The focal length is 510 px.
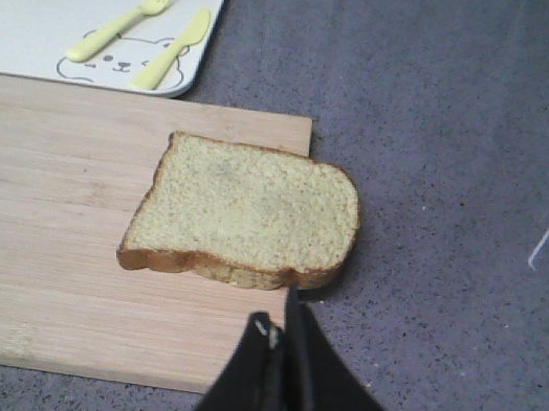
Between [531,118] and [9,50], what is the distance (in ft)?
1.61

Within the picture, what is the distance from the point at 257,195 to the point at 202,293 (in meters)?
0.08

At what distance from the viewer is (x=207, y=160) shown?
1.201 feet

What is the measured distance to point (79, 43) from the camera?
490 mm

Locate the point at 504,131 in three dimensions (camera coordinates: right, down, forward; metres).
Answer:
(0.208, -0.067, 0.472)

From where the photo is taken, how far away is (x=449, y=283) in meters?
0.35

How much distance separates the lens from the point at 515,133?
47.1 cm

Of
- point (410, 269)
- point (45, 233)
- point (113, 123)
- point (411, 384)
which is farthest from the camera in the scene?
point (113, 123)

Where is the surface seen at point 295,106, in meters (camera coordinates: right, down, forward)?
(0.020, -0.091, 0.472)

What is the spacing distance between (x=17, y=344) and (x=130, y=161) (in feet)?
0.50

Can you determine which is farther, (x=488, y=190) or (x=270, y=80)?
(x=270, y=80)

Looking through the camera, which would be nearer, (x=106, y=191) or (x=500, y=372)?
(x=500, y=372)

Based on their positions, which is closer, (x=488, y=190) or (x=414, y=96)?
(x=488, y=190)

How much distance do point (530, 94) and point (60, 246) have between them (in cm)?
45.3

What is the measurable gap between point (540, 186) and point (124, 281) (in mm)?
333

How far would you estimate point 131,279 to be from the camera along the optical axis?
31.3 centimetres

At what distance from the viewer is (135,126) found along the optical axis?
40.9 cm

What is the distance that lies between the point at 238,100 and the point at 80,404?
28.9 centimetres

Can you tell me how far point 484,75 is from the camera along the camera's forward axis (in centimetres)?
53.4

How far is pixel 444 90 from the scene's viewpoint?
0.51 metres

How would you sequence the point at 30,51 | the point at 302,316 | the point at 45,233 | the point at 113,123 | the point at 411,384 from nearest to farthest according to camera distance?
the point at 302,316, the point at 411,384, the point at 45,233, the point at 113,123, the point at 30,51

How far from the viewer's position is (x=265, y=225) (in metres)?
0.33

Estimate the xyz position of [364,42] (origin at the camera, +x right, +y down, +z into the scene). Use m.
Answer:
(0.097, -0.176, 0.560)
